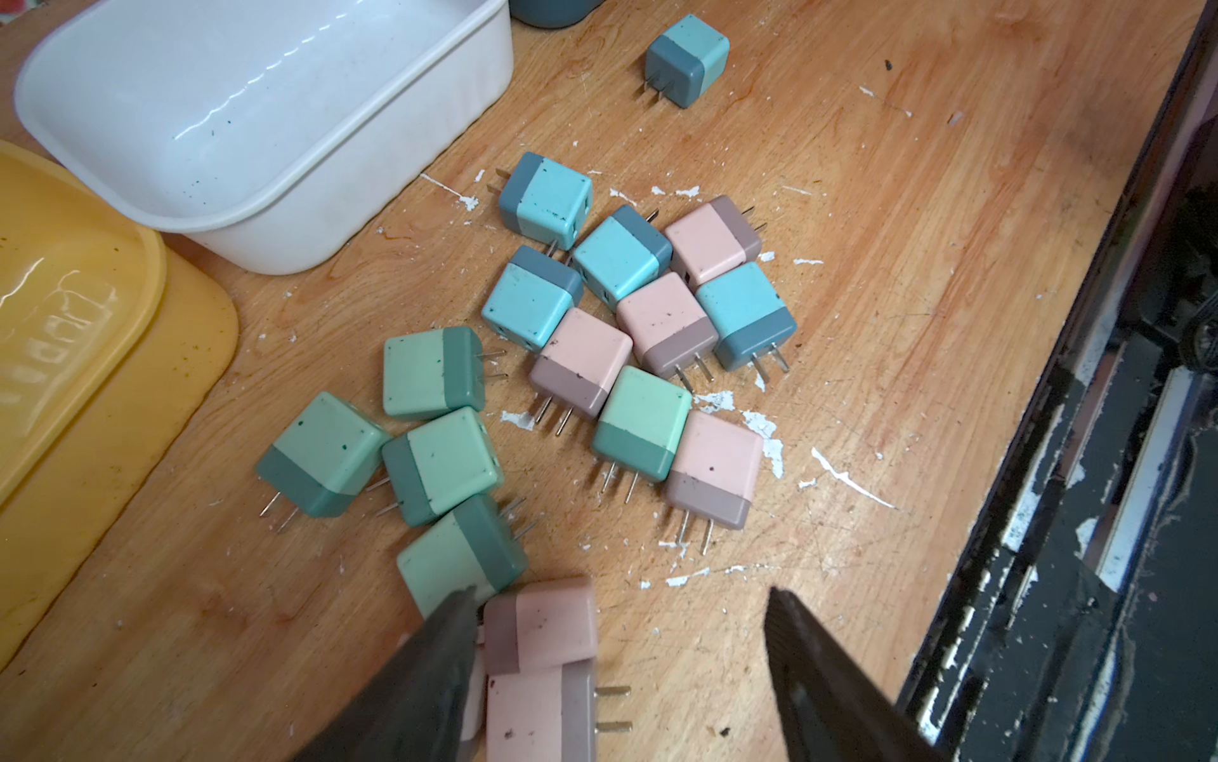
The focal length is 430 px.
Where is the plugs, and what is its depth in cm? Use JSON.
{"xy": [627, 343], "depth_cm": 22.9}
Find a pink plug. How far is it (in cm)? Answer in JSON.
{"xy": [547, 623], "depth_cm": 17.5}
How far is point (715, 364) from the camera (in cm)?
25.2
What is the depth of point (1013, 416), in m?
0.25
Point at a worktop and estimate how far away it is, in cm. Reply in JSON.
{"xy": [890, 263], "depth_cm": 27.5}
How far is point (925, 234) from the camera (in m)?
0.28
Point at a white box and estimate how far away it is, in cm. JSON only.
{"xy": [264, 117], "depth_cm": 28.8}
